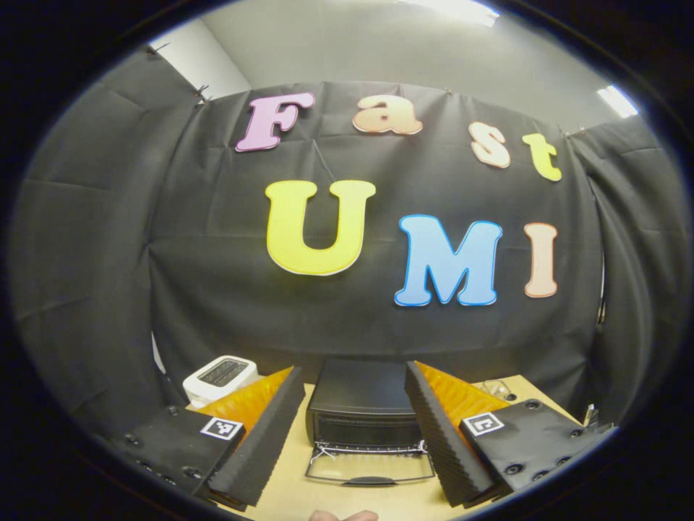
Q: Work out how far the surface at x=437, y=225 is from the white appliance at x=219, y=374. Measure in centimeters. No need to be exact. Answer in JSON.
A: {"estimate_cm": 81}
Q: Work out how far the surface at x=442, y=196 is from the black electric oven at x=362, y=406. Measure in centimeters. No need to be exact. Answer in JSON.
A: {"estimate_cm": 70}
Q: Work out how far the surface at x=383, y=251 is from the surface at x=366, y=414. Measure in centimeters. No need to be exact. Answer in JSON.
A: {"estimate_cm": 51}
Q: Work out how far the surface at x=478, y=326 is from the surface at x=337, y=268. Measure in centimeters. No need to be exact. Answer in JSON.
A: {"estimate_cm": 52}
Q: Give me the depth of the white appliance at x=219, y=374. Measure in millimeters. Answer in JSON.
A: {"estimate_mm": 479}
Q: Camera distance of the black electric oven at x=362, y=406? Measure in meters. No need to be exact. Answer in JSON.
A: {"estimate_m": 0.37}
